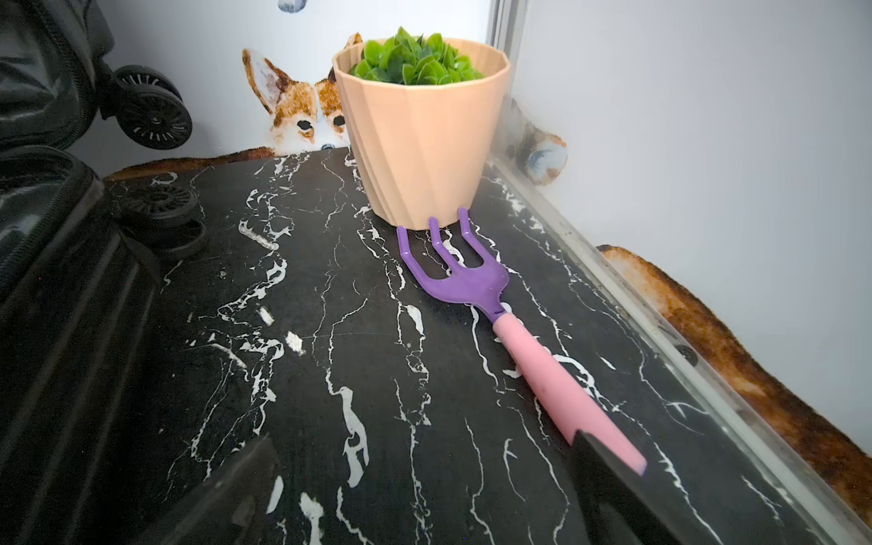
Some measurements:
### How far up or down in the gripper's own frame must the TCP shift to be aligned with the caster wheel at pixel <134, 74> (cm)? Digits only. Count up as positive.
11.4

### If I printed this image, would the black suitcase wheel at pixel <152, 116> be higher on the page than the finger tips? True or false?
True

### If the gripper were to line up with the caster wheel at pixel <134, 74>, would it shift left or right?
left

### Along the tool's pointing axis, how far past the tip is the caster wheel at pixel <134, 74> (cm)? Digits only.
23.3

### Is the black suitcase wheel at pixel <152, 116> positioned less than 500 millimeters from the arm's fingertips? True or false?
True

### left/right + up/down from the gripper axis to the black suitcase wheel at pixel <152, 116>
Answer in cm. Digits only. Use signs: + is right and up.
(-24.0, 8.5)

